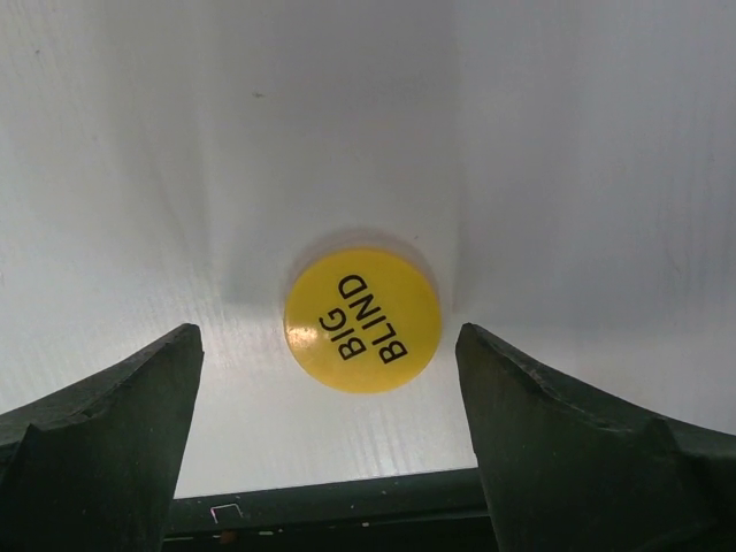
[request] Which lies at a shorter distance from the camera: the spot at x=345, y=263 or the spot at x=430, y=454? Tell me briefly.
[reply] The nearer one is the spot at x=345, y=263.
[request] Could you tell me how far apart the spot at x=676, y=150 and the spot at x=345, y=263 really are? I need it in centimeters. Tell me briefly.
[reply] About 9.8 cm.
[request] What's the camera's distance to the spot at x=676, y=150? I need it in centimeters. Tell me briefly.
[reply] 14.2 cm, roughly.
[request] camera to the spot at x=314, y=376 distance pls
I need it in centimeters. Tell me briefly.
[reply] Roughly 16.4 cm from the viewpoint.
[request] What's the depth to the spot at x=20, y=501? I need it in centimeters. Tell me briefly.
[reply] The camera is 5.8 cm from the spot at x=20, y=501.
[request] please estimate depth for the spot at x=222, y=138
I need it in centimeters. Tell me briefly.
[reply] The camera is 14.4 cm from the spot at x=222, y=138.
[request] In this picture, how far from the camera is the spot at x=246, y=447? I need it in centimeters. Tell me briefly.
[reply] The camera is 18.1 cm from the spot at x=246, y=447.
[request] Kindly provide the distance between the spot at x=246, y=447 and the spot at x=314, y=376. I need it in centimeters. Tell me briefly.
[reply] ~4.5 cm
